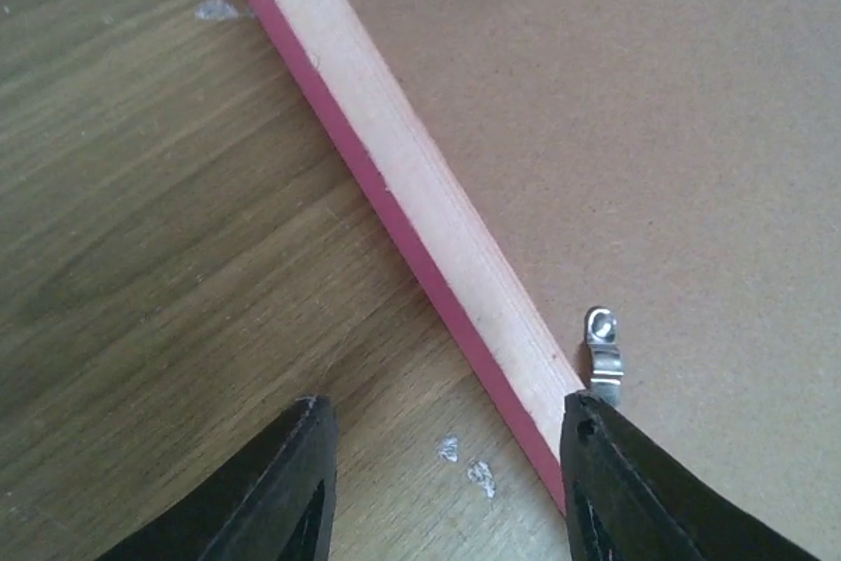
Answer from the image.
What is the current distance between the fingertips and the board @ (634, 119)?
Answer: 10.3 centimeters away.
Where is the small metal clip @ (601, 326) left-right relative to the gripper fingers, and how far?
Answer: Probably 3.7 centimeters right.
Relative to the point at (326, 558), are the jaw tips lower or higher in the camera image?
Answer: In the camera image, the jaw tips appear higher than the point at (326, 558).
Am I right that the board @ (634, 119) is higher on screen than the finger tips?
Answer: Yes.
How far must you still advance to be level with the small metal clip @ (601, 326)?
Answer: About 3.9 centimeters along the axis.
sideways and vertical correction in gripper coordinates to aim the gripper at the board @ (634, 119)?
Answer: Shift 5.3 centimeters right and 3.4 centimeters up.
